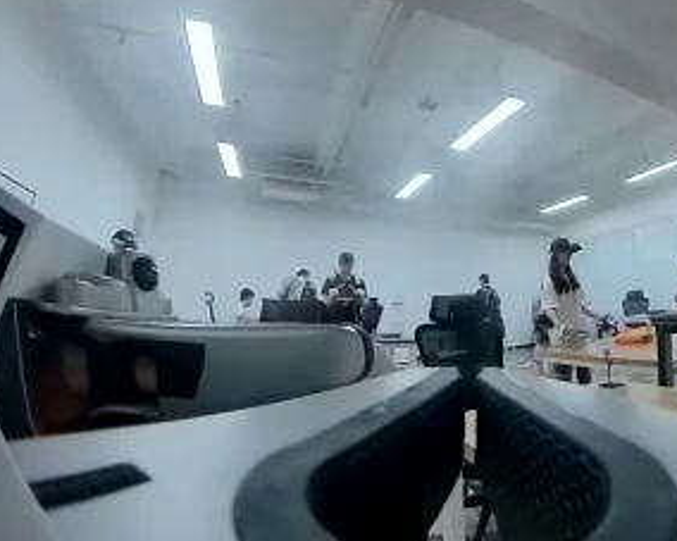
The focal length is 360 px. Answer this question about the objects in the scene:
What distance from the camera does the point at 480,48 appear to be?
3037 millimetres

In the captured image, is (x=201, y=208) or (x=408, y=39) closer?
(x=408, y=39)

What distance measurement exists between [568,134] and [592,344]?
399.4 centimetres

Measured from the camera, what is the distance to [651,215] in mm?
4337

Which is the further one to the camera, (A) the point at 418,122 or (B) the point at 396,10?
(A) the point at 418,122

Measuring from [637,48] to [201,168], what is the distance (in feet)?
22.592

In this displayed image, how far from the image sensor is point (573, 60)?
3.845 feet

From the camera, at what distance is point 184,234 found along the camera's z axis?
659.9 centimetres

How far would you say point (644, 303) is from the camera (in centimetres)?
414.9

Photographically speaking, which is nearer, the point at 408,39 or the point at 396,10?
the point at 396,10

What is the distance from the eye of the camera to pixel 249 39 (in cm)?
323.0

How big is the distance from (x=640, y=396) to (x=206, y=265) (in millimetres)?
6526

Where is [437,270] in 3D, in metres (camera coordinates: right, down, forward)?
(1.809, 0.034, 6.646)

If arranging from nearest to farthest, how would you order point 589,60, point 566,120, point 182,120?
point 589,60 < point 566,120 < point 182,120

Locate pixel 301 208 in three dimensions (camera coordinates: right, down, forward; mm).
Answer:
(-691, -1101, 6741)

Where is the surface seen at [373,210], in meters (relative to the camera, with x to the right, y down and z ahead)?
(0.612, -1.099, 6.754)

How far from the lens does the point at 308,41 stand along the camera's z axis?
3.184 metres

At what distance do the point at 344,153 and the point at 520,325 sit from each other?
4.587 meters

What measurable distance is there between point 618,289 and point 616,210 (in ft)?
4.691

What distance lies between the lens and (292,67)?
3680 mm

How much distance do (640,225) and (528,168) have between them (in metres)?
2.342

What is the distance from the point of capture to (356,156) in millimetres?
6058

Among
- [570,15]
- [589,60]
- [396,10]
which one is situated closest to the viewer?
[570,15]
